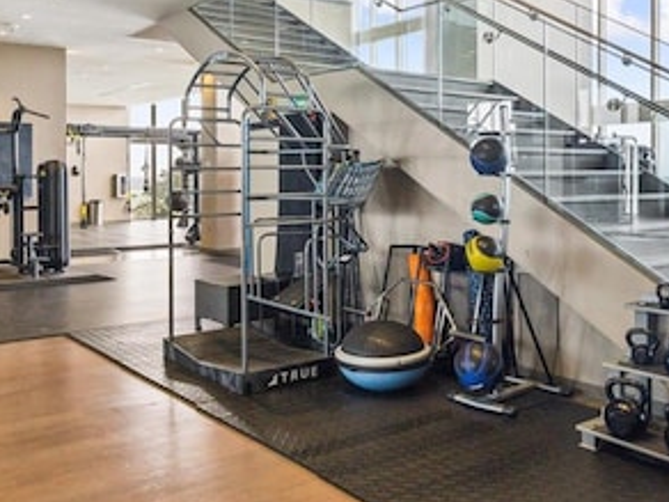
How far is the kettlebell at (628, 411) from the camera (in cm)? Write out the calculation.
Edge pixels: (623, 373), (623, 440)
Real size ≈ 35.1 cm
Apparent size = 440 − 373 = 67 px
Focal length ≈ 730 px
Depth = focal length × real size / apparent size = 730 × 35.1 / 67 = 382.4 cm
